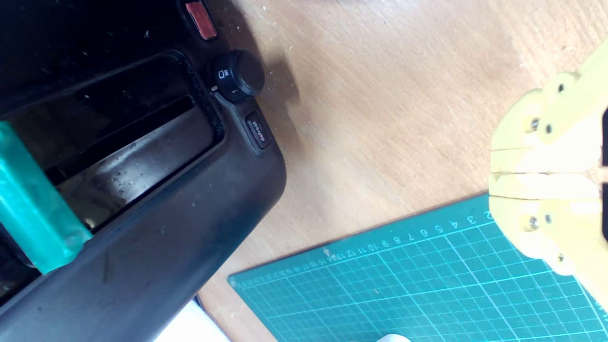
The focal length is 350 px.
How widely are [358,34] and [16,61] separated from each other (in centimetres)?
21.1

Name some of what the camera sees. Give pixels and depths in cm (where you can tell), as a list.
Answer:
- black knob (239,75): 25.6 cm
- red button (200,19)

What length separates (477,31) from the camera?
0.747 ft

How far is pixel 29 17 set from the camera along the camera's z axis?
0.553 feet

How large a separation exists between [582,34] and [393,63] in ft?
0.370

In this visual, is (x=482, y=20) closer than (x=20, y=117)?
No

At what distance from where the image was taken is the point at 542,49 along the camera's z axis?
21.6 centimetres

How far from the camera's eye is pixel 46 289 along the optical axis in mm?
159

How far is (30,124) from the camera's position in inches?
6.45

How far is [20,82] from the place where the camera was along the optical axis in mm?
163

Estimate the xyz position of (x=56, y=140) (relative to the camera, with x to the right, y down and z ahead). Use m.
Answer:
(-0.115, -0.019, 0.172)

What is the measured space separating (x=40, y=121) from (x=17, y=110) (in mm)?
10

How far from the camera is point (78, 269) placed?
17.1cm

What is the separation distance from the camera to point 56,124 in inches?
6.81

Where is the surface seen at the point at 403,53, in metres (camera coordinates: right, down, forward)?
(0.079, -0.091, 0.257)

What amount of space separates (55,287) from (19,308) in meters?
0.016
